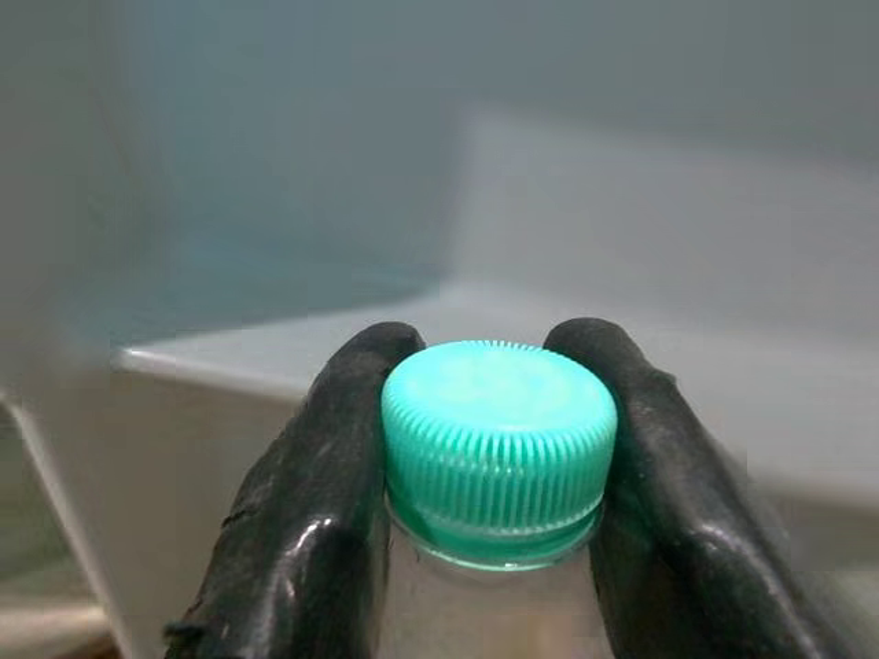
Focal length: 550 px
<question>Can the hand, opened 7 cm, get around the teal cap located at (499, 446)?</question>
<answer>Yes</answer>
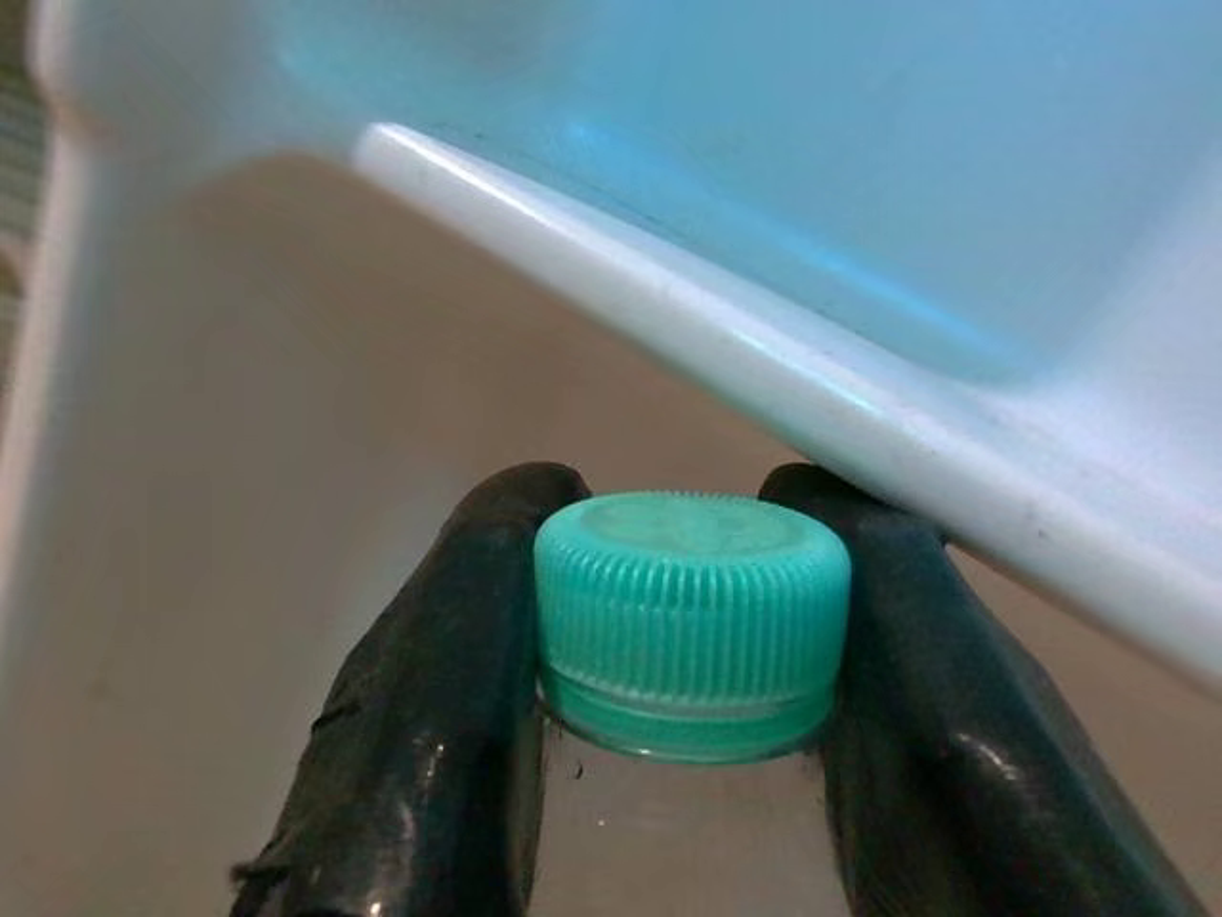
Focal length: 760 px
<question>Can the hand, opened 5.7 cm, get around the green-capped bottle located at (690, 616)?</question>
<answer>Yes</answer>
